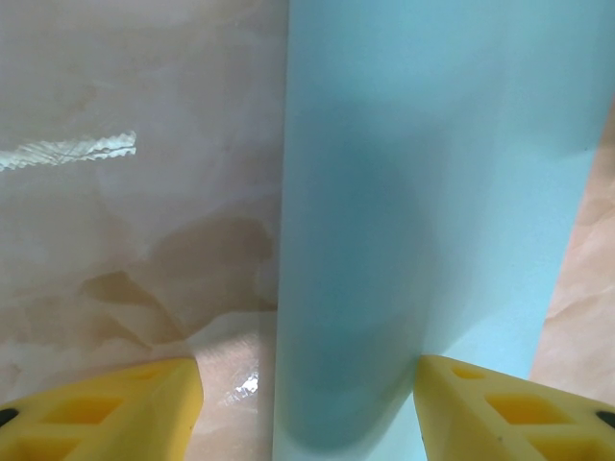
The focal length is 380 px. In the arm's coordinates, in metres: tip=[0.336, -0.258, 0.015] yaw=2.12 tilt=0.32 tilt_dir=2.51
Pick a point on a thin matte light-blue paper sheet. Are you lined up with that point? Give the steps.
Thin matte light-blue paper sheet: pixel (445, 119)
Where the gripper would land: (304, 371)
Offset right in the picture ≈ 0.031 m
Offset up in the picture ≈ 0.060 m
Picture right, in the arm's axes = (cos(yaw), sin(yaw)) = (cos(2.12), sin(2.12)) = (-0.522, 0.853)
Picture up, in the arm's axes = (-sin(yaw), cos(yaw)) = (-0.853, -0.522)
Move = offset right * picture right + offset up * picture up = 0.031 * (-0.522, 0.853) + 0.060 * (-0.853, -0.522) = (-0.067, -0.005) m
Goal = tip + move = (0.336, -0.258) + (-0.067, -0.005) = (0.269, -0.263) m
Distance to move = sqrt((-0.067)^2 + (-0.005)^2) = 0.067 m
Lined up (within 0.02 m)? 0.067 >= 0.02, so no
